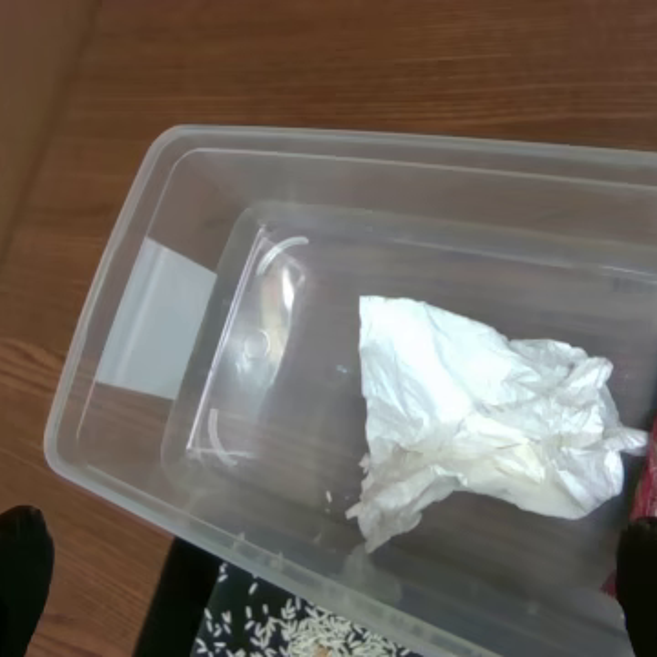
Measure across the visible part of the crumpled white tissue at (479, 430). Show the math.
Real size ≈ 12.2 cm
Edges: (366, 423), (645, 442)
Size in the image = √((645 − 366)² + (442 − 423)²) = 280 px
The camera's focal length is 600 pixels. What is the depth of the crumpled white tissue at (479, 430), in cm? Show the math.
Distance from the camera = focal length × real size / size in the image = 600 × 12.2 / 280 = 26.1 cm
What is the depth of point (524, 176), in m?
0.236
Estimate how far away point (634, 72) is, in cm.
32.4
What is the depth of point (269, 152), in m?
0.292
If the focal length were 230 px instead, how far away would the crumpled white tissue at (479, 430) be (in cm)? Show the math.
Distance from the camera = focal length × real size / size in the image = 230 × 12.2 / 280 = 10.0 cm
